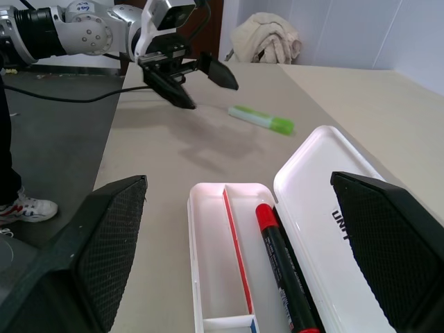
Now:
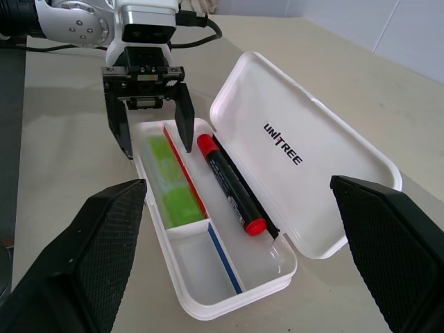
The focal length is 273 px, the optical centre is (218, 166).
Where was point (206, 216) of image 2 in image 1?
[250, 310]
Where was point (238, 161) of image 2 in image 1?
[297, 245]
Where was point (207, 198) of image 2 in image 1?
[256, 282]
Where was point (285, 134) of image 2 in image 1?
hidden
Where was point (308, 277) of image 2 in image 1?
out of view
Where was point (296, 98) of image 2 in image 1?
hidden
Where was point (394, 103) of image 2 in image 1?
out of view
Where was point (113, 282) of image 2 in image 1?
on the gripper
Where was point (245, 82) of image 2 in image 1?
[317, 157]
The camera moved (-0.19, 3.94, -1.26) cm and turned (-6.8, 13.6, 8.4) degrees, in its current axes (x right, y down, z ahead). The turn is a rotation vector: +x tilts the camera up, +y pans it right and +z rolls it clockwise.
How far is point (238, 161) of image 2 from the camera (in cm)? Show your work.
Match in image 1: (297, 245)
Lens distortion: small
With the camera's turn undone = (297, 245) rotated by (6.8, -13.6, -8.4) degrees = (237, 201)
Parallax in y = 201 - 161 = 40 px
Pixels from centre = 201 - 166 = 35 px
Depth = (focal length * move down - pixels from centre * move ahead) / parallax = (273 * 3.94 - 35 * (-1.26)) / 40 = (1075.62 - (-44.1)) / 40 = 1119.72 / 40 = 28.0 cm
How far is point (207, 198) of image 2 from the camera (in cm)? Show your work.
Match in image 1: (256, 282)
Lens distortion: small
With the camera's turn undone = (256, 282) rotated by (6.8, -13.6, -8.4) degrees = (204, 243)
Parallax in y = 243 - 198 = 45 px
Pixels from centre = 243 - 166 = 77 px
Depth = (focal length * move down - pixels from centre * move ahead) / parallax = (273 * 3.94 - 77 * (-1.26)) / 45 = (1075.62 - (-97.02)) / 45 = 1172.64 / 45 = 26.1 cm
